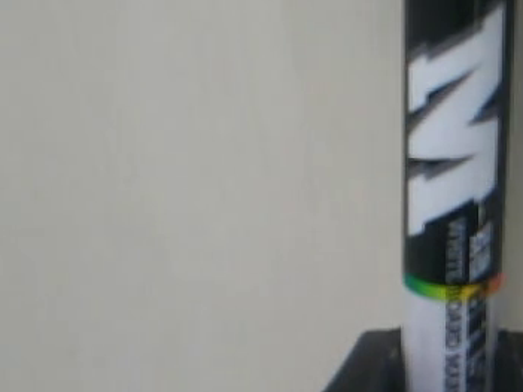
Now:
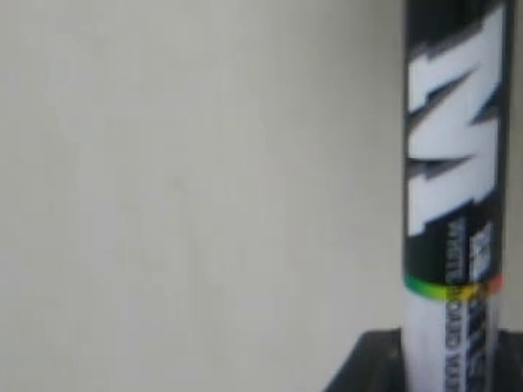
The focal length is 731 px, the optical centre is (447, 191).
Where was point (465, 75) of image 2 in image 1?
moved
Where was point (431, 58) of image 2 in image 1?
moved
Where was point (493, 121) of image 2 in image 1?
moved
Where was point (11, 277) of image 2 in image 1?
[1, 14]
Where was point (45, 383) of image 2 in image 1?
[57, 174]
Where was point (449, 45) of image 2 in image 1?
moved
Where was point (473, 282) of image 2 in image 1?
moved
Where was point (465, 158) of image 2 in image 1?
moved
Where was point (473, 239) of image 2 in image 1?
moved
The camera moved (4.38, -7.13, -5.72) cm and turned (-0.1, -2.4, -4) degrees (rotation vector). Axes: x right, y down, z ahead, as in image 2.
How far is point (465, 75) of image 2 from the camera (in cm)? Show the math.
Same point in image 1: it moved, so can't triangulate
Estimated depth ≈ 8.6 cm
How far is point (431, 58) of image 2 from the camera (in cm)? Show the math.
Same point in image 1: it moved, so can't triangulate
Estimated depth ≈ 8.6 cm
